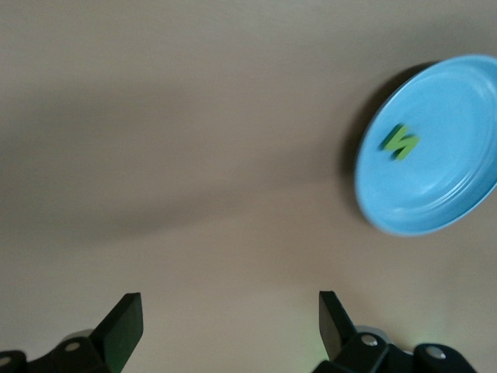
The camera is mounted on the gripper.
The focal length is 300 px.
Operator: Of right or left, which half of the picture lacks the blue plate at pixel (427, 166)?
Options: right | left
Robot: left
Operator: To slide the blue plate at pixel (427, 166) toward the centre of the photo, which side of it should you push on, left or right?
Options: right | left
Robot: right
